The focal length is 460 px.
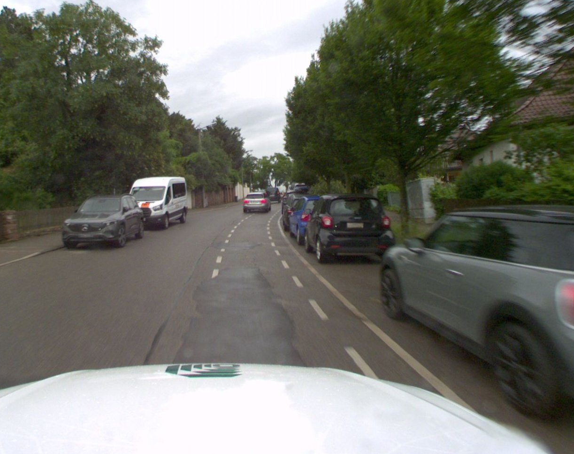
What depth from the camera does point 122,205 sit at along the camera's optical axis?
1437 centimetres

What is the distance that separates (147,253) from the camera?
1205 cm

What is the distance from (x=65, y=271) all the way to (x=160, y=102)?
66.8 feet

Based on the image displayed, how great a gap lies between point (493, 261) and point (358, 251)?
6.42 m

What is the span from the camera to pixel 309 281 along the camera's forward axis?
8.36m

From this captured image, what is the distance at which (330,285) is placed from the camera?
8.10 metres

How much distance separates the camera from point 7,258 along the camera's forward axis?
1081cm

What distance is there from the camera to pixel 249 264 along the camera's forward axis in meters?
10.2

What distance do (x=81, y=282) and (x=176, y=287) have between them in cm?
192

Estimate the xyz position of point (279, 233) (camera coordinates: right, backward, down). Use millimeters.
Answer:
(-489, -17938, 225)

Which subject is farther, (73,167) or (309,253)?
(73,167)

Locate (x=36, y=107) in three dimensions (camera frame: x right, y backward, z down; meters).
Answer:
(-13.37, -21.70, -6.22)

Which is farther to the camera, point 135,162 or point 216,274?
point 135,162

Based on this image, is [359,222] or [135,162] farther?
[135,162]

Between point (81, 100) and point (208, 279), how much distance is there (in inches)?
676

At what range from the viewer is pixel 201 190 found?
160 feet

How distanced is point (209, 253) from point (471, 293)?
8663 millimetres

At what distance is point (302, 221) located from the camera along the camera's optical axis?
1397 cm

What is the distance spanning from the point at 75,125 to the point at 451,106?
19018 millimetres

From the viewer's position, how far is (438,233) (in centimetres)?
536

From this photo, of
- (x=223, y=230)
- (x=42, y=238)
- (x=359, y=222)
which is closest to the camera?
(x=359, y=222)

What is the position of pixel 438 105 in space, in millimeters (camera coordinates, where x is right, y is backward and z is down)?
(3302, -11141, -2788)

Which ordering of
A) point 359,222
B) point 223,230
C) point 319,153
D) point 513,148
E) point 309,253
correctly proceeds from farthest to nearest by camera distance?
point 319,153, point 223,230, point 513,148, point 309,253, point 359,222
